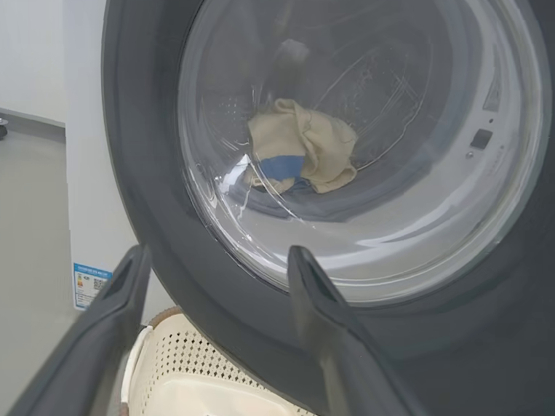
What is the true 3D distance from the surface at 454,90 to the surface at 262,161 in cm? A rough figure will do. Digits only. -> 24
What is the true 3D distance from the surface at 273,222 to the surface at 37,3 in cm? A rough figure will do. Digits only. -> 97
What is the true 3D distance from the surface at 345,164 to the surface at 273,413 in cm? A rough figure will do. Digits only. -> 42
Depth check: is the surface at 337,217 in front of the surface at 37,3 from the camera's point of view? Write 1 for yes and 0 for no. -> 1
